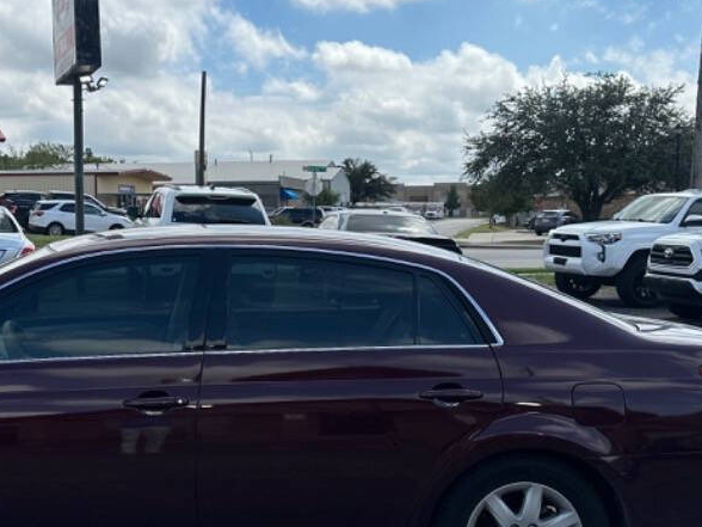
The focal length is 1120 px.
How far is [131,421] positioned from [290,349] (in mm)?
695

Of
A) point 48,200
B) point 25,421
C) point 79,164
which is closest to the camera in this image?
point 25,421

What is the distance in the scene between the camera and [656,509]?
4626 millimetres

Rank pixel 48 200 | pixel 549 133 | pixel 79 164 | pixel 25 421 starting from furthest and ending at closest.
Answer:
pixel 549 133 → pixel 48 200 → pixel 79 164 → pixel 25 421

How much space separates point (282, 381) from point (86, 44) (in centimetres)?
1218

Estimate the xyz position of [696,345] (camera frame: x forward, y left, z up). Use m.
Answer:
(4.91, -1.43, -0.35)

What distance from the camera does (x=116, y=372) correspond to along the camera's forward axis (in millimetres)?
4229

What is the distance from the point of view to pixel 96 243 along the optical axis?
4.58 metres

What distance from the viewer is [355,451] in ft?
14.2

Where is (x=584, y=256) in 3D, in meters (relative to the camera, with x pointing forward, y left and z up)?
(16.94, -3.36, 0.09)

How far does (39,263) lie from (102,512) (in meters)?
1.03

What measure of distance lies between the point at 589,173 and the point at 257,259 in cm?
4787

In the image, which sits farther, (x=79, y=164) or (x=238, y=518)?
(x=79, y=164)

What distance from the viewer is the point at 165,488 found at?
166 inches

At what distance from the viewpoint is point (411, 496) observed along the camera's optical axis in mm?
4404

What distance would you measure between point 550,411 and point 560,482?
0.28 metres

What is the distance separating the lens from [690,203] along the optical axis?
17.3 metres

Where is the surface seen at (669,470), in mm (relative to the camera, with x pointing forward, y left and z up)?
(4635, -1255, -828)

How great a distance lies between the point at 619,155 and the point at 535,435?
47851mm

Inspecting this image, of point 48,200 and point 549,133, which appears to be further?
point 549,133

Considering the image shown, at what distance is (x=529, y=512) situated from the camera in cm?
451

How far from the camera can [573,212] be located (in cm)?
6226

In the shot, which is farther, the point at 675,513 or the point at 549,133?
the point at 549,133
